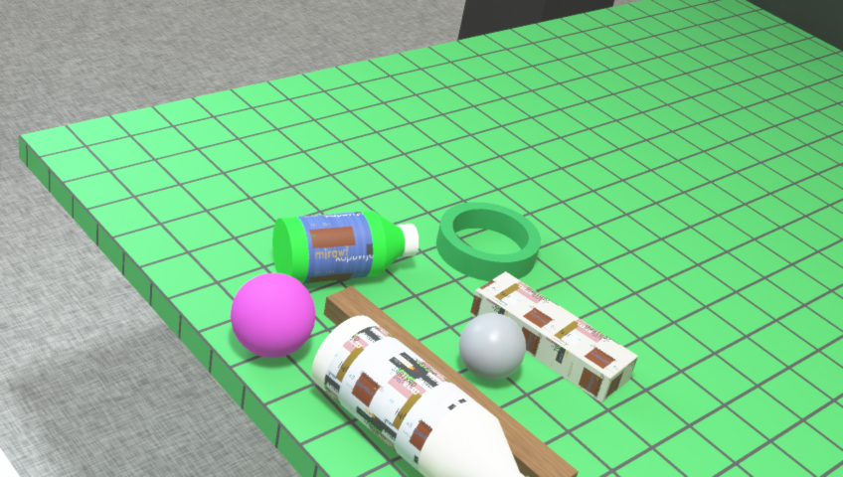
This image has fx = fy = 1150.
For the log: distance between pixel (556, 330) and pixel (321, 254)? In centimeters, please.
21.6
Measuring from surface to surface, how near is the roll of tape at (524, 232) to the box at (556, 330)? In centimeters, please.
2.2
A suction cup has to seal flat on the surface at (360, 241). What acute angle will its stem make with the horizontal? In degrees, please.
43
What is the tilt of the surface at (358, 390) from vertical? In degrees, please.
21
